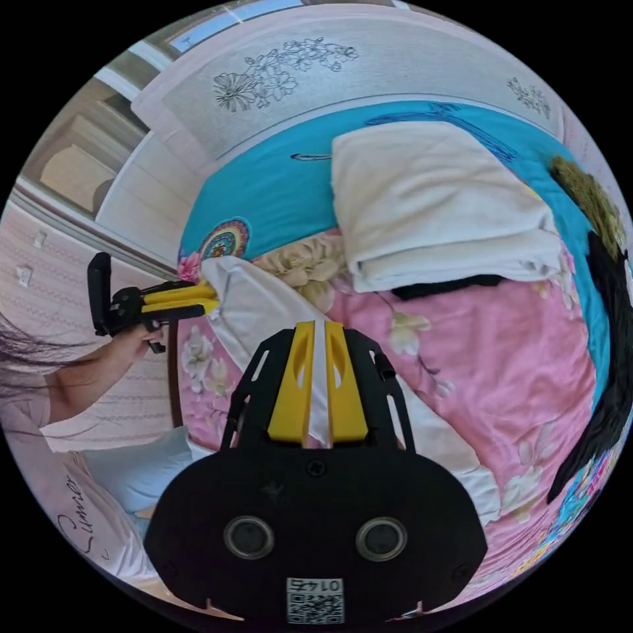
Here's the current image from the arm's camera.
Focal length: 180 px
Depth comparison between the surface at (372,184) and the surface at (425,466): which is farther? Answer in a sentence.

The surface at (372,184) sits farther back.

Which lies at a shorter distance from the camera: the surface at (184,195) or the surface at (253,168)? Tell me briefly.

Should be the surface at (253,168).

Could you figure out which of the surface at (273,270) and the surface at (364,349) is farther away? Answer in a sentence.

The more distant is the surface at (273,270).

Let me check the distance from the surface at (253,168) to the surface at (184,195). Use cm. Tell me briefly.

~58.9 cm

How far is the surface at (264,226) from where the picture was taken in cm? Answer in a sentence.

It's 33.4 cm away.

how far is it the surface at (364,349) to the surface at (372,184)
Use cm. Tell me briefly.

About 18.4 cm apart.

